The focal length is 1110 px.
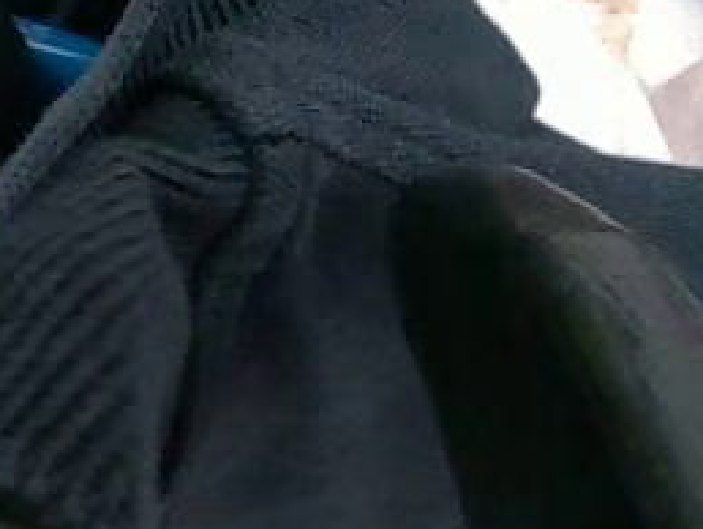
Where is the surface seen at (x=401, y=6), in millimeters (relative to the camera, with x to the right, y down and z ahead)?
(5, -29, 128)

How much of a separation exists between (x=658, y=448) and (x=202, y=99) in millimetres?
51

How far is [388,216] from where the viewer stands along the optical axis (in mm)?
108

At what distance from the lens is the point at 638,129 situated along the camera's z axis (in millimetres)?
1305

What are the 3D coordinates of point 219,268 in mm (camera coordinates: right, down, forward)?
(-12, 0, 98)

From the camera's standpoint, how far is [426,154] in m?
0.11

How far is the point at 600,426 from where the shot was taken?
0.07m

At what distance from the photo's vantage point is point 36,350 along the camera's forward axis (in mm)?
60

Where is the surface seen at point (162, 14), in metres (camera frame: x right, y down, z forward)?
(-0.017, -0.023, 0.099)

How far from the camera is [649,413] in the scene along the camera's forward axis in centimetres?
6.7

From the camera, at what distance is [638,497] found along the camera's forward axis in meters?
0.07

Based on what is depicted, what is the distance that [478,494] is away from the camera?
85mm

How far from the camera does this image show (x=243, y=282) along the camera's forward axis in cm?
10.2
